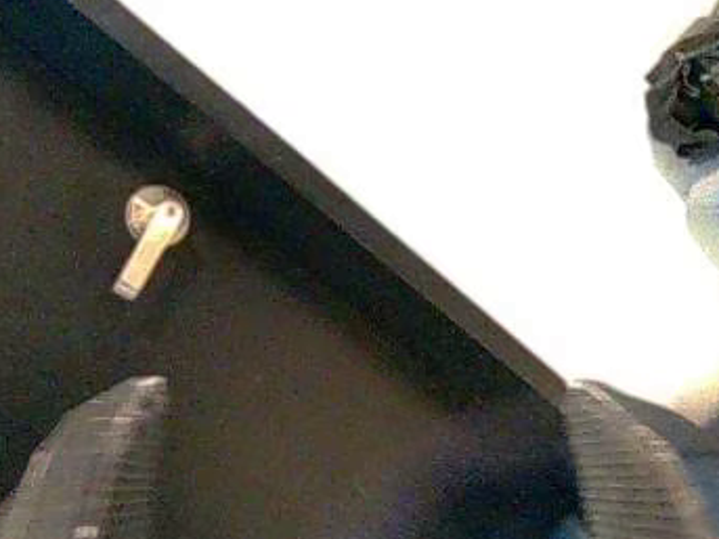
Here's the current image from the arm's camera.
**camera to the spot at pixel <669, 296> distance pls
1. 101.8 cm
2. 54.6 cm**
1

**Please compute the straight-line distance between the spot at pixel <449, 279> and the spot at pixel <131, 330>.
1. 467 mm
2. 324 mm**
2

